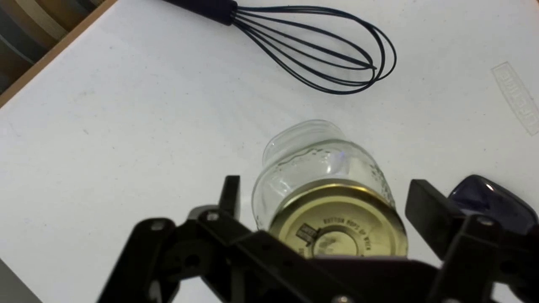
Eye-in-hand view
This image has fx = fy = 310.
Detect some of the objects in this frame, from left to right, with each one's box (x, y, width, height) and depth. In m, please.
1. black whisk: [165, 0, 231, 95], 0.294 m
2. glass jar: [252, 120, 155, 137], 0.141 m
3. dark blue plastic object: [448, 175, 90, 59], 0.298 m

